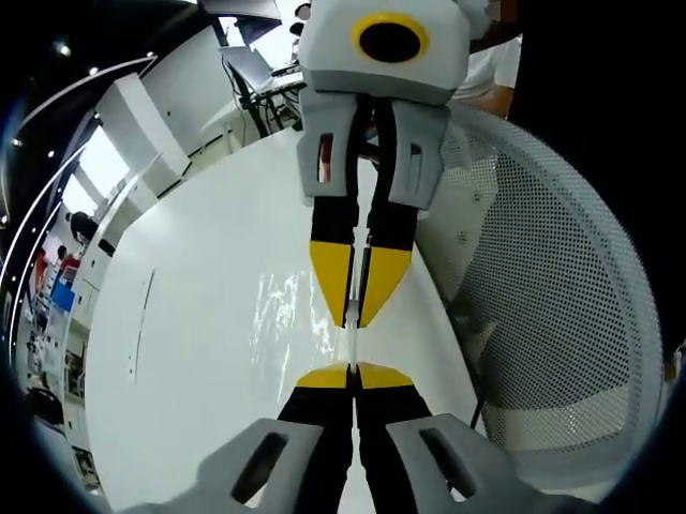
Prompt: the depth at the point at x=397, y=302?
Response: approx. 247 mm

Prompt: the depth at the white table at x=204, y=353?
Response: approx. 262 mm

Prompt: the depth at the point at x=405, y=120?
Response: approx. 103 mm

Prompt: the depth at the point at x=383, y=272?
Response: approx. 118 mm

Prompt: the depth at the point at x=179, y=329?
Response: approx. 298 mm

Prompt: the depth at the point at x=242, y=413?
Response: approx. 204 mm

